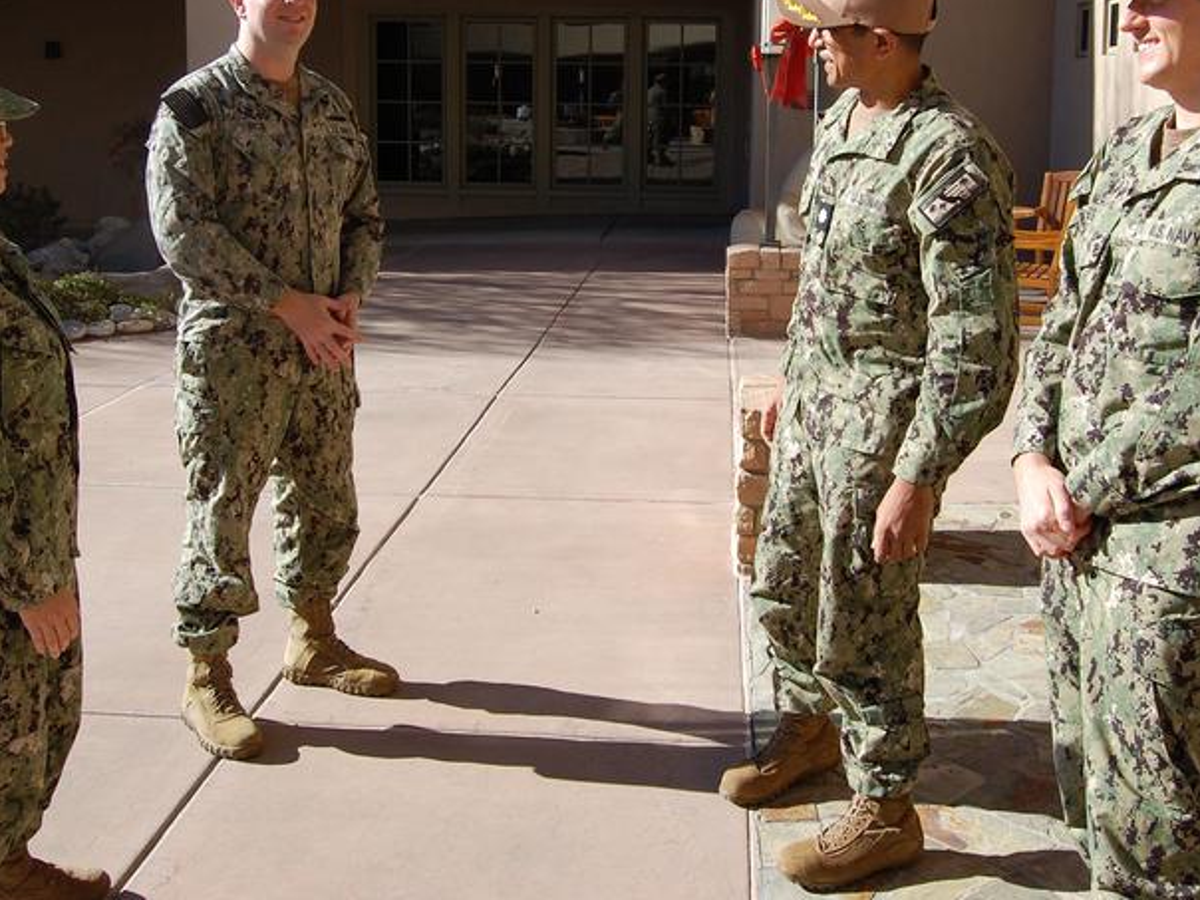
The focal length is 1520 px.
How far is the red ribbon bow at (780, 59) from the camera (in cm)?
389.5
